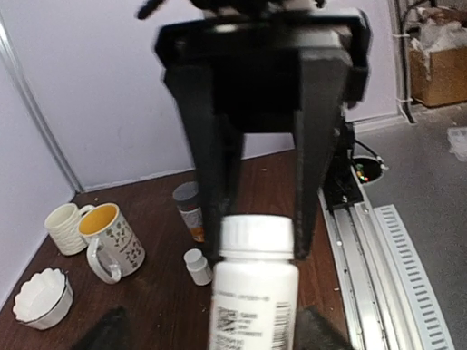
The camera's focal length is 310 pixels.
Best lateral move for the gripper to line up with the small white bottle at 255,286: right.
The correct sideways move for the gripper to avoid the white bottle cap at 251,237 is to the left.
